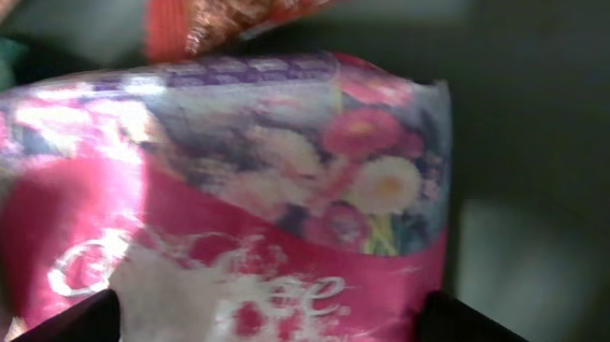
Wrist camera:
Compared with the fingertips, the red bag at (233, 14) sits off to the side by 0.9 cm left.
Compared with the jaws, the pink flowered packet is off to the left.
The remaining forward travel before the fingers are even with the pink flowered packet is 0.6 cm.
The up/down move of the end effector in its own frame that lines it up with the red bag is 7.3 cm up.
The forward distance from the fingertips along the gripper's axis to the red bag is 4.0 cm.
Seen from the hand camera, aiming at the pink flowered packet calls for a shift up.
